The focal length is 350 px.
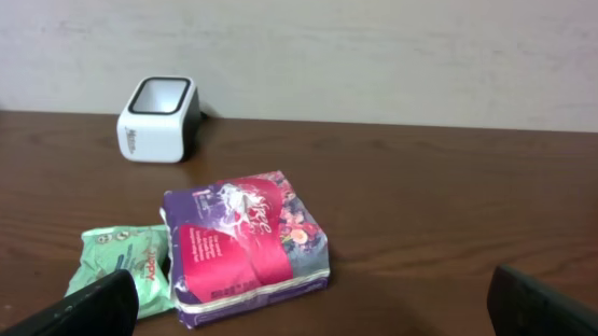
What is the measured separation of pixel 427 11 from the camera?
19.77 inches

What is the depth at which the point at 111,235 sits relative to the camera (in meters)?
0.31

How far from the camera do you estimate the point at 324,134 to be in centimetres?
56.1

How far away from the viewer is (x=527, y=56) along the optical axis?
525 mm

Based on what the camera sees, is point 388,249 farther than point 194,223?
Yes

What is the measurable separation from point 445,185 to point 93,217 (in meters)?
0.41

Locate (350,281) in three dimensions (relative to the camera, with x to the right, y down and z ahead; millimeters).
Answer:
(46, 100, 304)

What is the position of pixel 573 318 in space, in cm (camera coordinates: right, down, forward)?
(5.4, 2.9, 6.6)

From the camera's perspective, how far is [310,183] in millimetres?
439

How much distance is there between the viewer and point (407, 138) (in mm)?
553

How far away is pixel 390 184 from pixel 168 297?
289 mm

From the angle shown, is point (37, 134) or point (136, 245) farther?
point (37, 134)

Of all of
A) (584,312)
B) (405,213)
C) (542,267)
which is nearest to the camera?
(584,312)

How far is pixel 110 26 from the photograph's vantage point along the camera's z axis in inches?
21.54

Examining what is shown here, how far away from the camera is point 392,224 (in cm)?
37.1

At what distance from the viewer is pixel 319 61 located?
1.809ft

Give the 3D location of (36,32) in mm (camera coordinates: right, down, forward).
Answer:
(-415, -214, 561)

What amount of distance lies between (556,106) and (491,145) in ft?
0.47

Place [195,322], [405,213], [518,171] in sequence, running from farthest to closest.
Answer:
[518,171], [405,213], [195,322]

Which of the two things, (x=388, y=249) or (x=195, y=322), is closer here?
(x=195, y=322)

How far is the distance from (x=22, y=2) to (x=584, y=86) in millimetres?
881

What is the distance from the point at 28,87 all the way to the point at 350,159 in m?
0.57

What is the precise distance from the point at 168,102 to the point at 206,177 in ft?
0.39
